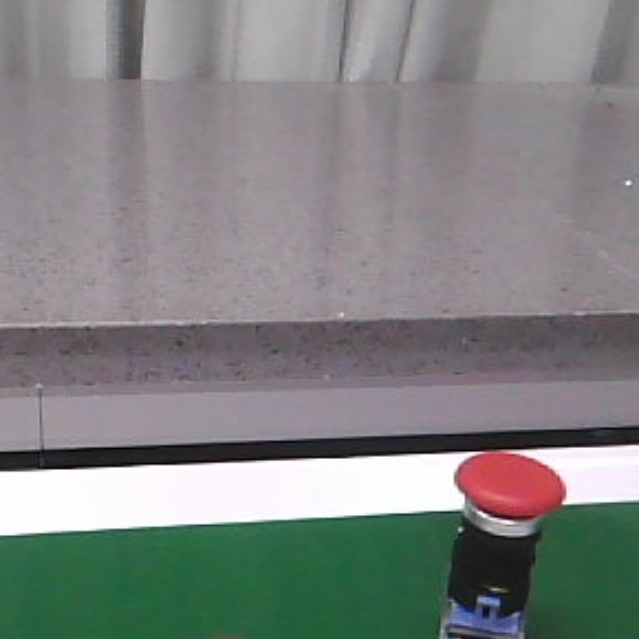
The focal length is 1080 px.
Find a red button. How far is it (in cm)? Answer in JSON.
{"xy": [514, 488], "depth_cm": 37.7}
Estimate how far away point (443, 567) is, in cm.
46.4
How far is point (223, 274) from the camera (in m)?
0.674
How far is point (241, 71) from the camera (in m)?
1.131
